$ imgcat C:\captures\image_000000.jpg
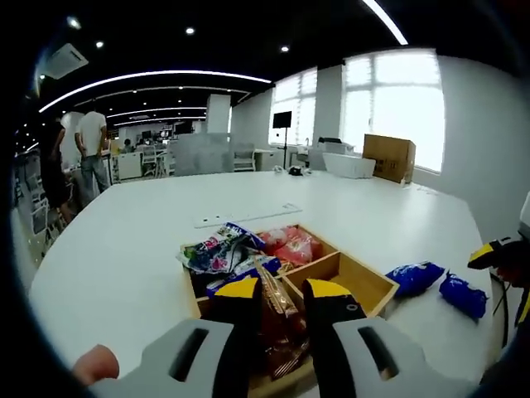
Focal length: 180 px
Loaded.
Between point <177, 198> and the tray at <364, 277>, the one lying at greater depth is point <177, 198>.
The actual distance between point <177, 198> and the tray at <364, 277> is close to 0.566 m.
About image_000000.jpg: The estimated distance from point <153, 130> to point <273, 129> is 4.527 m.
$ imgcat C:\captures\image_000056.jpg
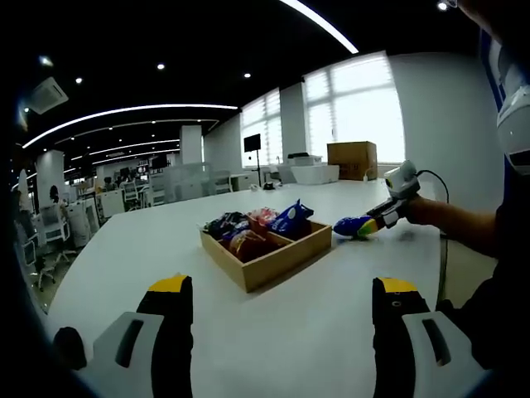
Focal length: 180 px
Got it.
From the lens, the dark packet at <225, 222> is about 0.339 m away.
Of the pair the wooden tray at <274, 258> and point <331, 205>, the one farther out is point <331, 205>.
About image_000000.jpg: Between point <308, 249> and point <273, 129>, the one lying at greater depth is point <273, 129>.
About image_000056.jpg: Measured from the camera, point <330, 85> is 2.485 m away.
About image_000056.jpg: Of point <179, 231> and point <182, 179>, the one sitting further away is point <182, 179>.
